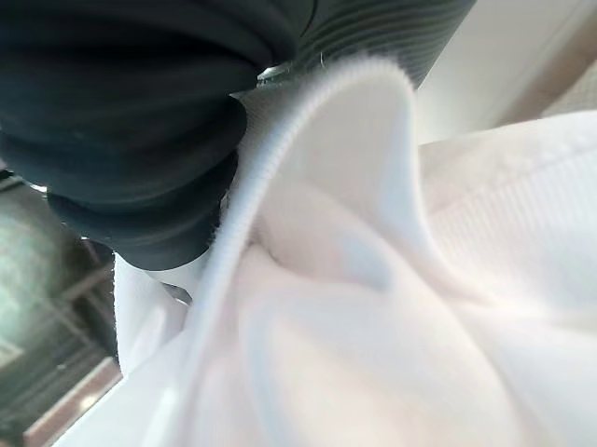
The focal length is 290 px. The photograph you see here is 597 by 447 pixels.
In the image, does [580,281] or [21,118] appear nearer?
[21,118]

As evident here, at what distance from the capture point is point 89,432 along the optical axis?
74mm

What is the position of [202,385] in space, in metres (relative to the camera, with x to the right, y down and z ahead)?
(-0.021, 0.038, 0.076)

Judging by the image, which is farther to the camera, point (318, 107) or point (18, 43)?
point (318, 107)

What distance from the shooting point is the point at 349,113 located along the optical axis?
0.073 metres

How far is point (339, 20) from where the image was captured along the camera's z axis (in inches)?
2.84

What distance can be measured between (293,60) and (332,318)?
64 millimetres

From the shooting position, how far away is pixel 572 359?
0.247 ft

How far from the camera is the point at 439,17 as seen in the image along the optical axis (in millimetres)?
81

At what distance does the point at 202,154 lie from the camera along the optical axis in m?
0.056

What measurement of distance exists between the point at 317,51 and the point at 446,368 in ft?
0.288

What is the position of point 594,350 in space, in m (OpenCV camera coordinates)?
(0.078, 0.029, 0.073)

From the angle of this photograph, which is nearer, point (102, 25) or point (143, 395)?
point (102, 25)

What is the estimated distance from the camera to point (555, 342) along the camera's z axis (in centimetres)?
7.7

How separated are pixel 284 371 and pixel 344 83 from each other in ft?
0.231

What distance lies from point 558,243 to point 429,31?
0.069 metres

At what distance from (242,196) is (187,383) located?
0.160 ft

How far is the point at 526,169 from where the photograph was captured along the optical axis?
81mm

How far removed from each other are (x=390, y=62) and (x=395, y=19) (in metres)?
0.012

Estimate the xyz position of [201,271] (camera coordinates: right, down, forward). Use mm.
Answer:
(-24, 10, 85)

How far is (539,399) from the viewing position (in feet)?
0.258
